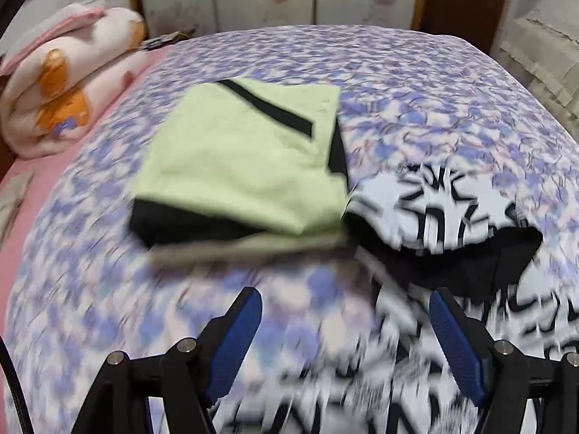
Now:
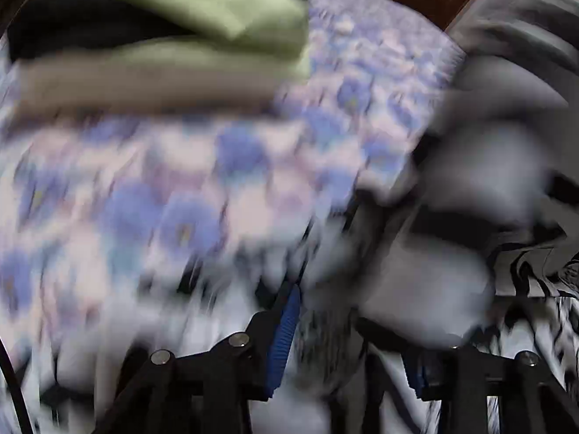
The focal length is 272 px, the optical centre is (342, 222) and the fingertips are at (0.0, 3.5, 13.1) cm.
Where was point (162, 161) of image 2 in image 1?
[279, 301]
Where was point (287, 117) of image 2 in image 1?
[348, 258]
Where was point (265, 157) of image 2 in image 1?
[339, 291]
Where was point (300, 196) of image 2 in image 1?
[362, 312]
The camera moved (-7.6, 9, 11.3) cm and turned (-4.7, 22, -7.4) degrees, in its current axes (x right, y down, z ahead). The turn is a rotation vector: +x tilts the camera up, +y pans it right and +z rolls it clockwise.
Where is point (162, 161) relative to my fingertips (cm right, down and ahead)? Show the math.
In image 1: (279, 301)
Lens distortion: too large to triangulate
Depth by eye ≈ 14.0 cm
Right of the camera ≈ -11.3 cm
Down from the camera ≈ -3.8 cm
From the fingertips = (right, down, depth) - fingertips = (-11.3, -3.8, 14.0) - (0.0, 3.5, 13.1) = (-11.3, -7.3, 0.9) cm
Between the fingers? no
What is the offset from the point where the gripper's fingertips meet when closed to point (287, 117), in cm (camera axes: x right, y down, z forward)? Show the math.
In image 1: (348, 258)
Lens distortion: too large to triangulate
Depth by eye ≈ 20.6 cm
Right of the camera ≈ -4.4 cm
Down from the camera ≈ -8.5 cm
From the fingertips = (right, down, depth) - fingertips = (-4.4, -8.5, 20.6) - (0.0, 3.5, 13.1) = (-4.4, -12.0, 7.5) cm
Between the fingers? no
